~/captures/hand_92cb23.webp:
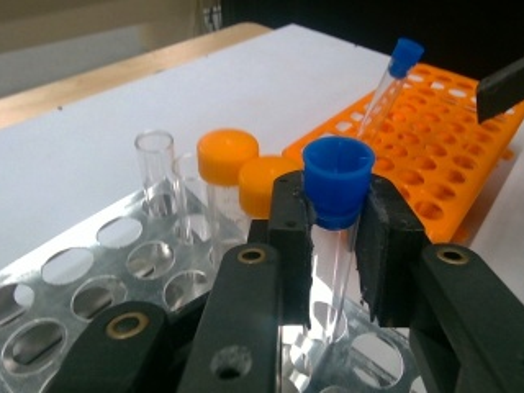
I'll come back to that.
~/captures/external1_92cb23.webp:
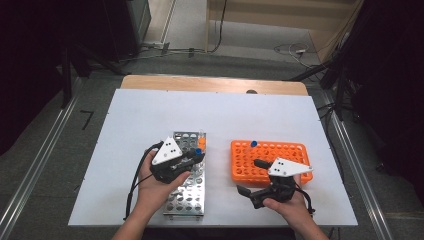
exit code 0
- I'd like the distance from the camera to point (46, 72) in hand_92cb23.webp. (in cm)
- 169.4 cm
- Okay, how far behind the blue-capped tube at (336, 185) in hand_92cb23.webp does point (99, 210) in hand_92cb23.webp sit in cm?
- 19.0 cm
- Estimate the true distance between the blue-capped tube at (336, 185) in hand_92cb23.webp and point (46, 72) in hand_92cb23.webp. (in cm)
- 197.8 cm
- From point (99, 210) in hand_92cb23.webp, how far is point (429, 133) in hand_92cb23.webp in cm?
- 26.1 cm
